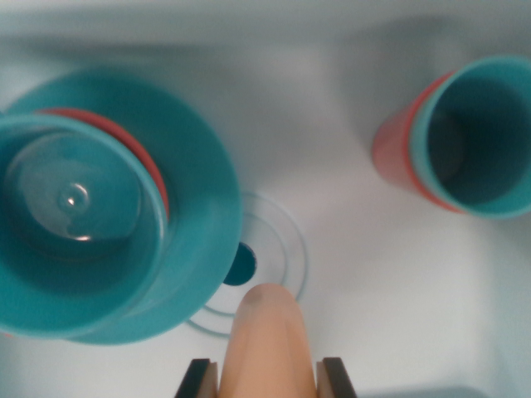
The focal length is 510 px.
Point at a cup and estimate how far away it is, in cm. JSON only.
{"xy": [456, 148], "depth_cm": 18.5}
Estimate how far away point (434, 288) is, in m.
0.209
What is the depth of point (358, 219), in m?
0.204
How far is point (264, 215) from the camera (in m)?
0.201
